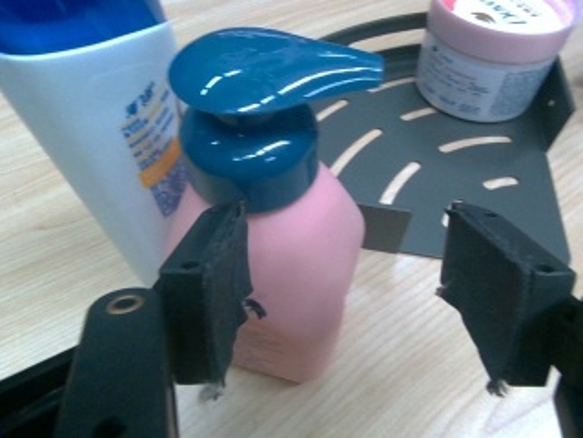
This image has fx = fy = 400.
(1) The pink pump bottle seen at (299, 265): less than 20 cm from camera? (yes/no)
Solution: Yes.
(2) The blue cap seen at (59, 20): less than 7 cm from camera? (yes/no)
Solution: No.
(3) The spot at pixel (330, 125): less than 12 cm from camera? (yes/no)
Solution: No.
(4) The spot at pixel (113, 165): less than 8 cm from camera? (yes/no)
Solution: No.
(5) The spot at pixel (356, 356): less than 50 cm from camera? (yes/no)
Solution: Yes.
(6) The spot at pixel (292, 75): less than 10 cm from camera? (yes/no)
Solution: Yes.
